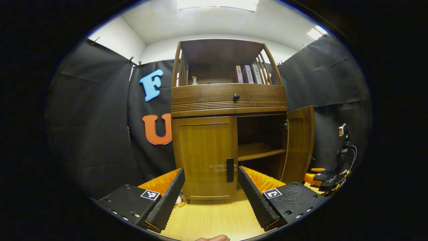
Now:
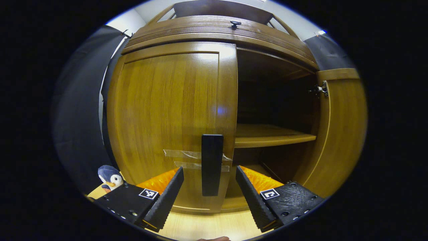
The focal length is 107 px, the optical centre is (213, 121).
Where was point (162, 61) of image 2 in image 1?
[203, 129]
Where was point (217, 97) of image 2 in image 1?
[230, 143]
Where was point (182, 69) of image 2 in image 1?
[214, 133]
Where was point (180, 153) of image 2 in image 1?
[216, 166]
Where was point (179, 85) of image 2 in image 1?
[214, 140]
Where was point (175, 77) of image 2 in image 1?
[212, 137]
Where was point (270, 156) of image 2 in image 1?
[264, 162]
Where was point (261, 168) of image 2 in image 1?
[260, 171]
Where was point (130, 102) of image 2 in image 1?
[190, 148]
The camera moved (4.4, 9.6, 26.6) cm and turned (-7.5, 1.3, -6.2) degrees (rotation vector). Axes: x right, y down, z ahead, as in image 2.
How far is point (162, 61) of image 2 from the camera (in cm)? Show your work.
In image 1: (203, 129)
Lens distortion: too large to triangulate
Estimated depth ≈ 14.6 cm
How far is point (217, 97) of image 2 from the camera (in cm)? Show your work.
In image 1: (230, 143)
Lens distortion: too large to triangulate
Estimated depth ≈ 16.4 cm
